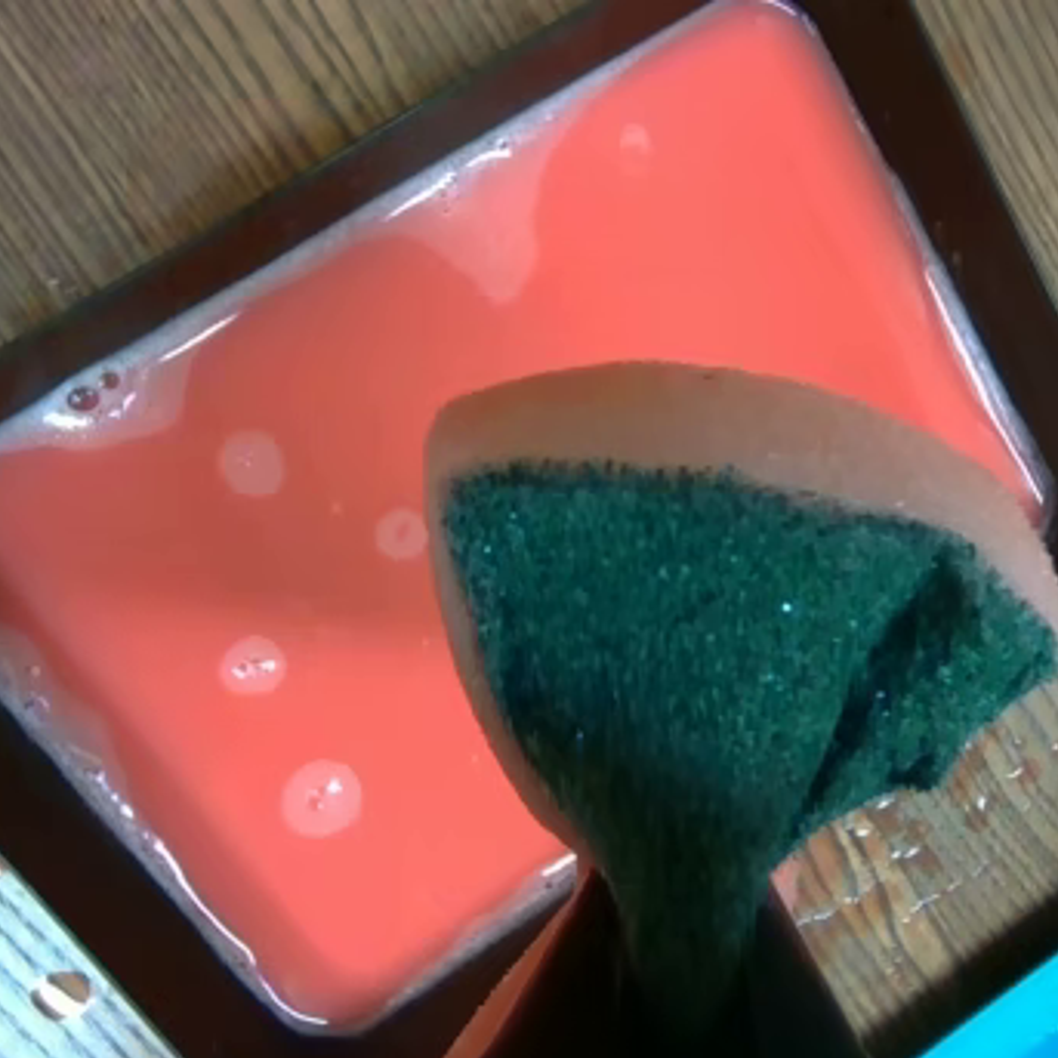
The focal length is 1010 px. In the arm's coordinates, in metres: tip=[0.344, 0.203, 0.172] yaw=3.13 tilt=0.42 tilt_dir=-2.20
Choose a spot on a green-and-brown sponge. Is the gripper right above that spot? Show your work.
Green-and-brown sponge: pixel (732, 667)
Spot straight below the gripper: (662, 911)
Offset right in the image ~ 0.002 m
Offset up in the image ~ 0.027 m
Image right, in the arm's axes = (cos(yaw), sin(yaw)) = (cos(3.13), sin(3.13)) = (-1.000, 0.012)
Image up, in the arm's axes = (-sin(yaw), cos(yaw)) = (-0.012, -1.000)
Move = offset right * image right + offset up * image up = 0.002 * (-1.000, 0.012) + 0.027 * (-0.012, -1.000) = (-0.002, -0.027) m
Target = tip + move = (0.344, 0.203) + (-0.002, -0.027) = (0.342, 0.176) m
Length of the move = sqrt((-0.002)**2 + (-0.027)**2) = 0.027 m
Lined up (within 0.02 m)? 0.027 >= 0.02, so no
